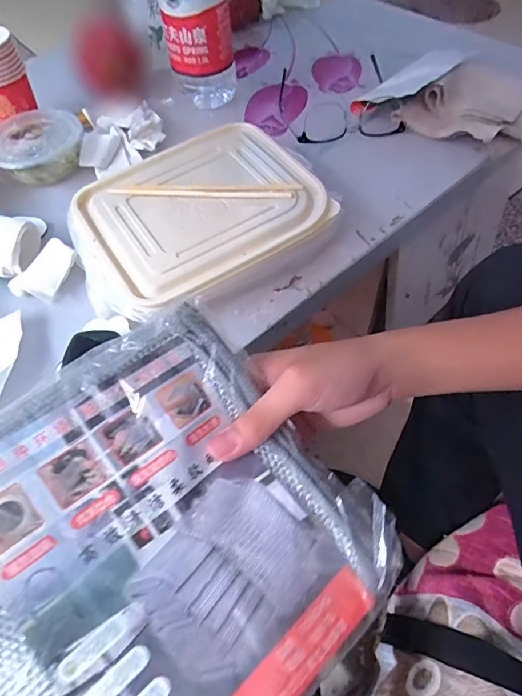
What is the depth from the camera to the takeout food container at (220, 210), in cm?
45.8
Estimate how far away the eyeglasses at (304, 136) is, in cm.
58.3
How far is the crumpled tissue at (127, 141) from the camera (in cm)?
55.9
